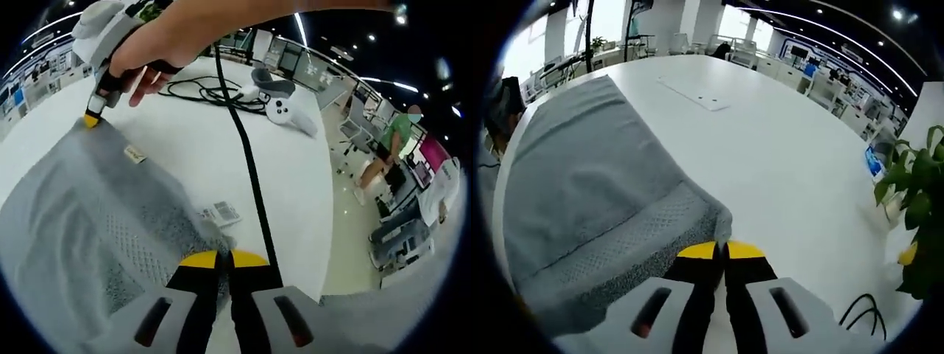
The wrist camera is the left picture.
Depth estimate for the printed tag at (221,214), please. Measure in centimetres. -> Depth: 15.3 centimetres.
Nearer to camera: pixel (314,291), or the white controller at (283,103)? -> The closer one is pixel (314,291).
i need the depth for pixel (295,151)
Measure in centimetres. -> Close to 27.2 centimetres.
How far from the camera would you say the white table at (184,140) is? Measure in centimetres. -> Depth: 21.5 centimetres.
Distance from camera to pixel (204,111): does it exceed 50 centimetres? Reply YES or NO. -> NO.
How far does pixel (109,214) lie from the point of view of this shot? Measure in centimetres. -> 10.9 centimetres from the camera.
